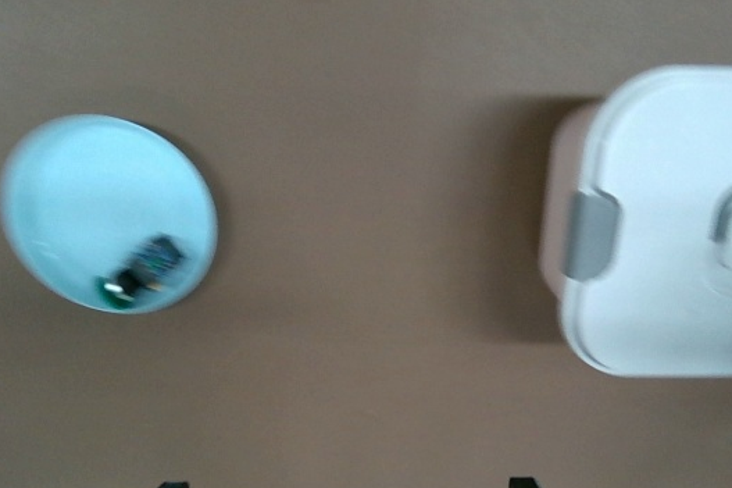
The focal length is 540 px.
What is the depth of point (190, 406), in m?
0.58
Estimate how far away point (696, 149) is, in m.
0.38
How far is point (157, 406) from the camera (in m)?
0.58
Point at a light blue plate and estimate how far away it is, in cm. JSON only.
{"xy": [92, 184], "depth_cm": 50.1}
